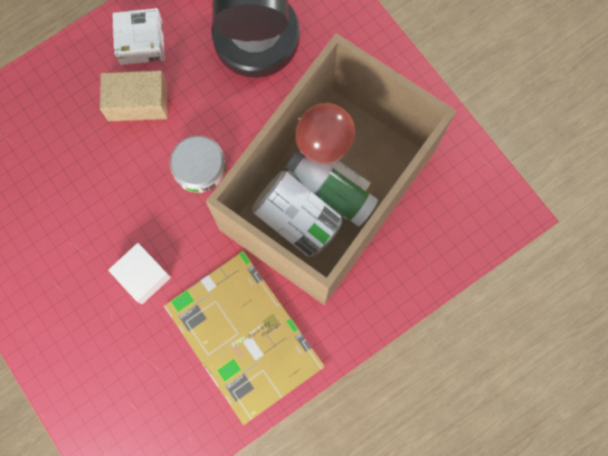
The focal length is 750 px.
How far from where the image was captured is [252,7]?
1030 mm

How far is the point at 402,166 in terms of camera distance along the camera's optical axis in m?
1.189

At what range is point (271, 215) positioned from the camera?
1.034 meters

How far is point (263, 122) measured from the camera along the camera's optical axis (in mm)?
1209

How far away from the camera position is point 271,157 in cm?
113.5

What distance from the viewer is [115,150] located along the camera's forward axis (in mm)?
1197

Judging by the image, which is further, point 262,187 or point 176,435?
point 262,187

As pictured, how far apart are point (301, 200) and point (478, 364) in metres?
1.161

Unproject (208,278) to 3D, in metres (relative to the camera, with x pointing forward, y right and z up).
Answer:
(1.140, -0.145, -0.076)

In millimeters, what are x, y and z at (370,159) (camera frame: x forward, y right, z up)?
(1192, 104, 107)

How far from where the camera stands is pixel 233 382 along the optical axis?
110.5cm

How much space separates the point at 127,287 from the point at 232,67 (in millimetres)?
388

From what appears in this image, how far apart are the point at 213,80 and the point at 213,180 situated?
18.3cm

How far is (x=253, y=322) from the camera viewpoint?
1125 mm

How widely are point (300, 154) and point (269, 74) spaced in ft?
0.705

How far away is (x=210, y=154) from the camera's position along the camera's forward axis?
3.804 feet

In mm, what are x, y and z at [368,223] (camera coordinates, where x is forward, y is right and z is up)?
(996, 85, 5)

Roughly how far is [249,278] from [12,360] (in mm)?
378

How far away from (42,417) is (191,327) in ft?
0.839
